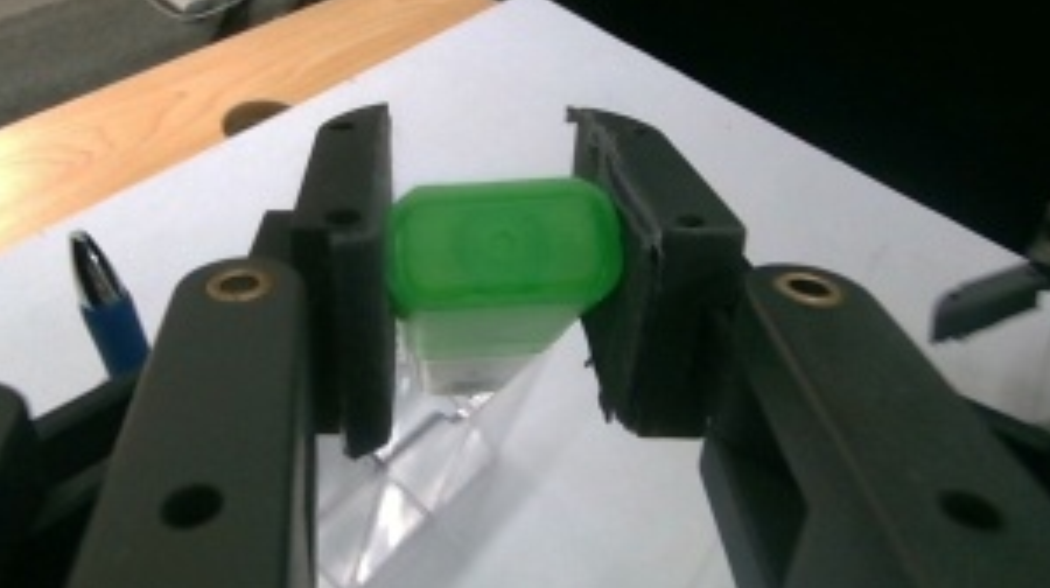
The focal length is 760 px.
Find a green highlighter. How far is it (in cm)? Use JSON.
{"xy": [505, 246], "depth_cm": 8.8}
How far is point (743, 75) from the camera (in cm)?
102.8
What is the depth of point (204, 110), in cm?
44.7
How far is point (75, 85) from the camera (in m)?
1.396
